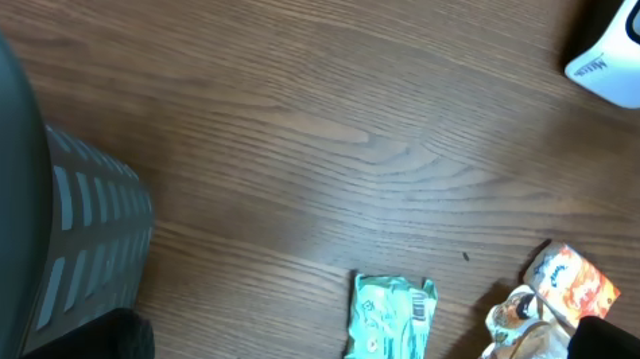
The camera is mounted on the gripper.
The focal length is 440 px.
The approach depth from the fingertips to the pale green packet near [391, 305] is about 21.4 centimetres.
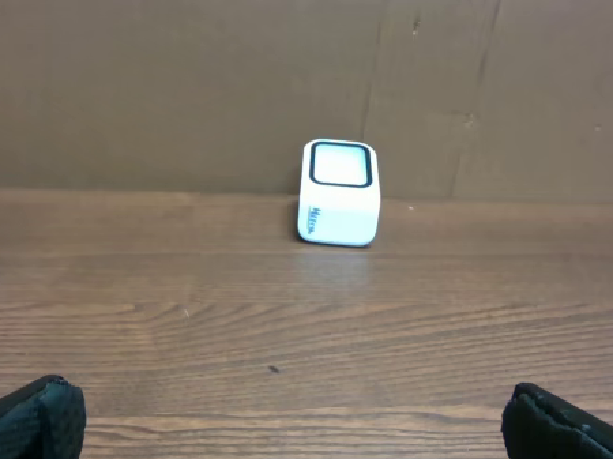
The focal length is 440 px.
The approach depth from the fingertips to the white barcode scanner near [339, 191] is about 40.0 centimetres.
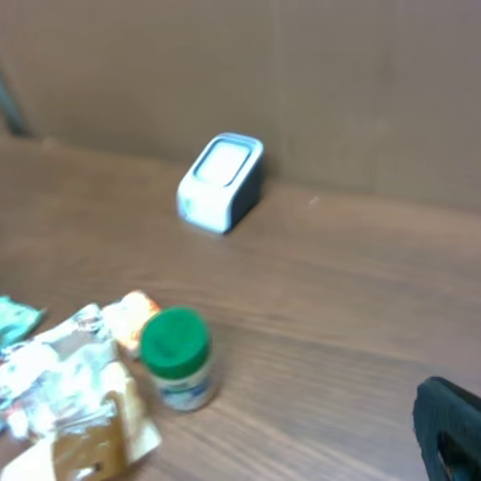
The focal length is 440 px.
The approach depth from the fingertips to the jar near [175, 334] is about 25.4 centimetres.
